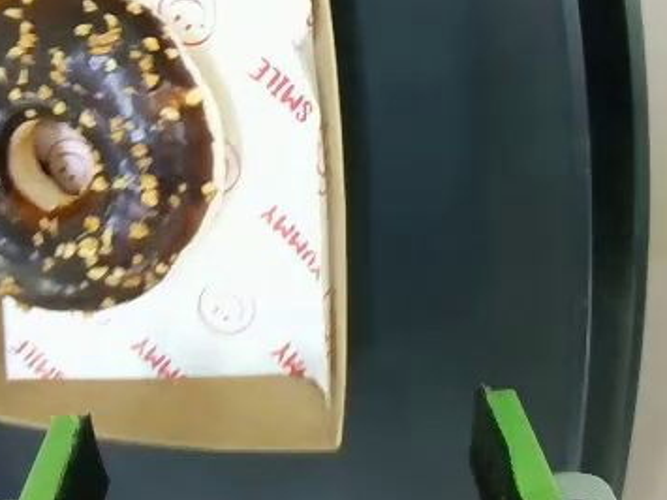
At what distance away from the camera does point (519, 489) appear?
0.106 m

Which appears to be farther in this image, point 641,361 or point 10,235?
point 641,361

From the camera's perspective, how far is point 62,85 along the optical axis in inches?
6.08

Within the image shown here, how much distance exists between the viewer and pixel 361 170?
0.194 meters

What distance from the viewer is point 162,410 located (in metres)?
0.206

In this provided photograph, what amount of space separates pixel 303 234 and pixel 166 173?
49 mm

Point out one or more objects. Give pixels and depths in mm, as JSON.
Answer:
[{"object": "black tray", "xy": [459, 38], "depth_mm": 178}]

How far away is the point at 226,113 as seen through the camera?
186 mm

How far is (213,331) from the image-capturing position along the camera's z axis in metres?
0.210

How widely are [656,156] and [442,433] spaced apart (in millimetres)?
111

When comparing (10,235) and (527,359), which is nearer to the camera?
(10,235)

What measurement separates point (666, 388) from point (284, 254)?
13.3cm

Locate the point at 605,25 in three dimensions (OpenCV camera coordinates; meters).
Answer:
(0.076, -0.059, 0.169)

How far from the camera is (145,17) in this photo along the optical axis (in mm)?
156

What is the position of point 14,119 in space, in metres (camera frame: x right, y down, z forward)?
(-0.084, -0.034, 0.164)

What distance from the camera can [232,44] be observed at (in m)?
0.179

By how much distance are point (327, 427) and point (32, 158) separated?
11.6 cm
